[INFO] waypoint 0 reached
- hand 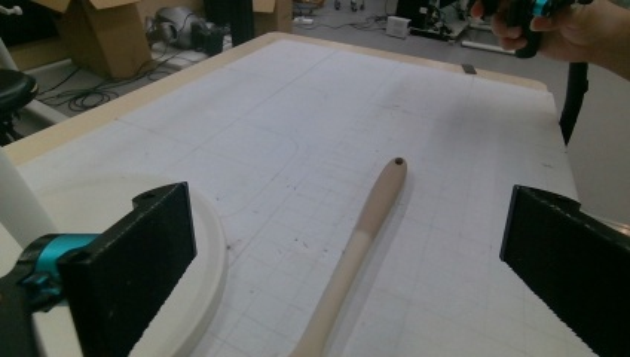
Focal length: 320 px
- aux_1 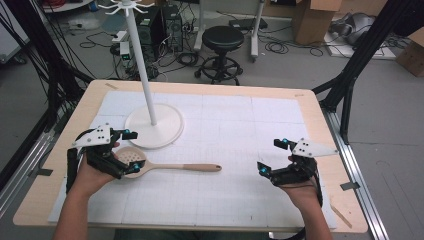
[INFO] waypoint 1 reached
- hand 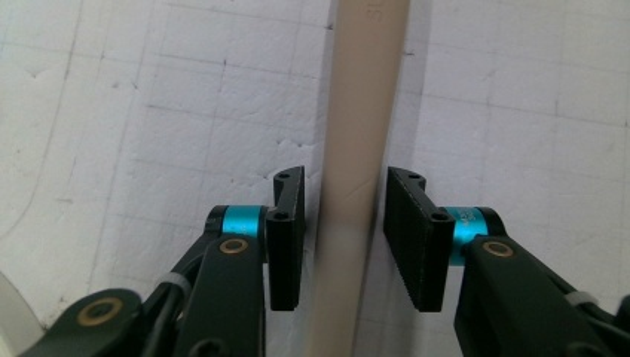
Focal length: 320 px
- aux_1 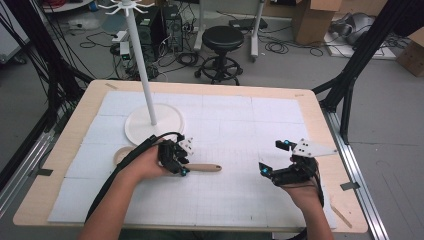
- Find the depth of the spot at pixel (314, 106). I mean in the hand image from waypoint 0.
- Seen from the camera, the spot at pixel (314, 106) lies at a depth of 442 mm.
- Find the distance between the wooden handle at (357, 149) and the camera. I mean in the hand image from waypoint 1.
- Seen from the camera, the wooden handle at (357, 149) lies at a depth of 85 mm.
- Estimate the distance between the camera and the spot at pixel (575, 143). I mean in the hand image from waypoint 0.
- Measured from the camera, the spot at pixel (575, 143) is 1558 mm away.
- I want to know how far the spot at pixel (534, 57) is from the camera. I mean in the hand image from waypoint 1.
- From the lens, the spot at pixel (534, 57) is about 115 mm away.
